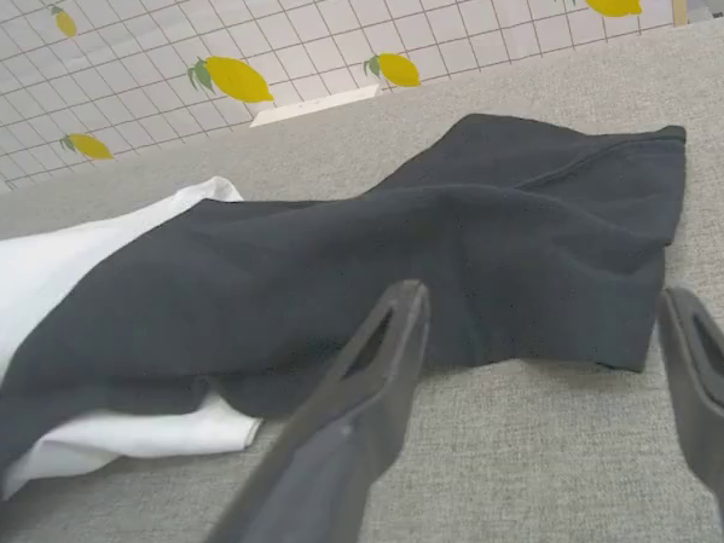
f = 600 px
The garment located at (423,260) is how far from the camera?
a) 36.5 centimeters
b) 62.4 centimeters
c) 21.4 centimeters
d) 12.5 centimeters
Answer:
c)
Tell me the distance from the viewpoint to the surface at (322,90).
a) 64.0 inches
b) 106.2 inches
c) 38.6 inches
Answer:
c)
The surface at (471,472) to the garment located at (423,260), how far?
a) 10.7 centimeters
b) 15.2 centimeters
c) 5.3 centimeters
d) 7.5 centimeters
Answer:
d)
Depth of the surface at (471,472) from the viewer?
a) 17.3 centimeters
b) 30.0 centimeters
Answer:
a)
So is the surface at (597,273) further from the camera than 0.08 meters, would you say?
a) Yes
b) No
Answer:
a)
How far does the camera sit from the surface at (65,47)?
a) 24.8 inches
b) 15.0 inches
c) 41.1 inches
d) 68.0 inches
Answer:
c)
